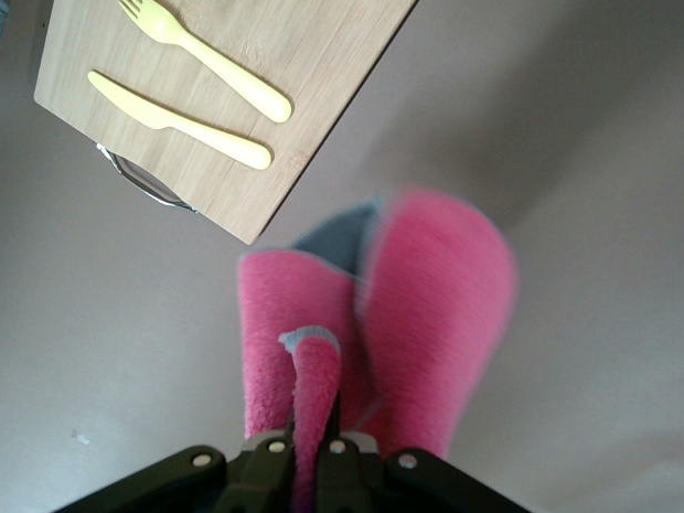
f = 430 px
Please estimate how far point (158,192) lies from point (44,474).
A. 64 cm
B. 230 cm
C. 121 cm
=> A
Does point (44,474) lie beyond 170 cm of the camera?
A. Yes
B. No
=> B
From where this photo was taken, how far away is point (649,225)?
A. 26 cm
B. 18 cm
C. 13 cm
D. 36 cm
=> D
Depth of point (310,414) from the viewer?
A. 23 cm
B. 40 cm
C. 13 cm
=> C
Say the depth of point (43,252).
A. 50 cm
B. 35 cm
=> A
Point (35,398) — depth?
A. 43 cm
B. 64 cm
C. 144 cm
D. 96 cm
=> B
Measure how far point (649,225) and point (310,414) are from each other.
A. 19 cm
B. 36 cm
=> B
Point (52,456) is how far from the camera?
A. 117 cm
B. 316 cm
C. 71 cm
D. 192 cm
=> C
